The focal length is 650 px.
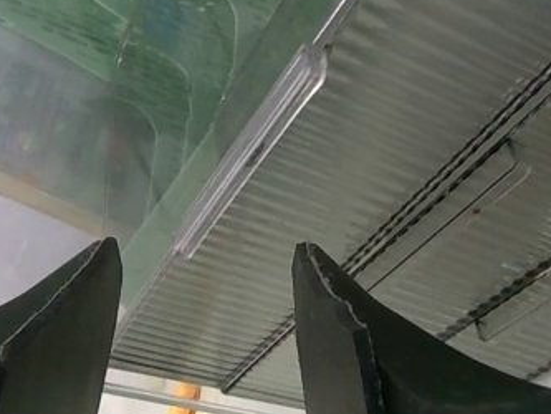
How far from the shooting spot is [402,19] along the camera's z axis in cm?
13.0

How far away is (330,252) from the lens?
0.188m

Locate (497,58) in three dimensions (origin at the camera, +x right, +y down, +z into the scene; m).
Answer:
(0.046, -0.031, 0.138)

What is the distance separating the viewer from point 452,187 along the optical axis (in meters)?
0.165

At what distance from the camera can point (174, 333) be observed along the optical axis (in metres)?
0.215

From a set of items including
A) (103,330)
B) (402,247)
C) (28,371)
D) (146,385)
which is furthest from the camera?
(146,385)

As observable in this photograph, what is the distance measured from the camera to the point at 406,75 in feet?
0.455

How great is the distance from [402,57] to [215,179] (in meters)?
0.056

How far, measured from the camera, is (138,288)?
19.9 centimetres

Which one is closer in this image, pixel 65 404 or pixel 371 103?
pixel 65 404

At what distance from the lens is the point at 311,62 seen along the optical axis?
0.432 feet

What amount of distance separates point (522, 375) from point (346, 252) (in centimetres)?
10.6

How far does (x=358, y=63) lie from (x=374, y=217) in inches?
2.04

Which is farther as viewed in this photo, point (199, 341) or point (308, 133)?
point (199, 341)

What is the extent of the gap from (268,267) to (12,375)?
119 mm

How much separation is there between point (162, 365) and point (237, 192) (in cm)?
9.4

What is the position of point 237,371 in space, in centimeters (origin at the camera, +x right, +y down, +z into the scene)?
(-1.4, 6.0, 23.7)

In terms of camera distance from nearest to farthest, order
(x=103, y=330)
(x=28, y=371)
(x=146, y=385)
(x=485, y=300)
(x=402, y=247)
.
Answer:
1. (x=28, y=371)
2. (x=103, y=330)
3. (x=402, y=247)
4. (x=485, y=300)
5. (x=146, y=385)

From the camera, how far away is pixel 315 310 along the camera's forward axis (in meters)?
0.110

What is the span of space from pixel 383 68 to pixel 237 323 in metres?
0.106

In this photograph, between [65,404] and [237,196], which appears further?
[237,196]

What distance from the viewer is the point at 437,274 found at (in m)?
0.194

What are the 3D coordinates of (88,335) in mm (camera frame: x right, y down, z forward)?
(-33, 23, 114)
